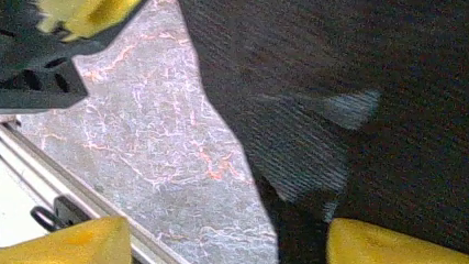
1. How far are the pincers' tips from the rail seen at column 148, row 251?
32.9 cm.
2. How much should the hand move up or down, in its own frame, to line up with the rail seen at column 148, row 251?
Down by 24.1 cm.
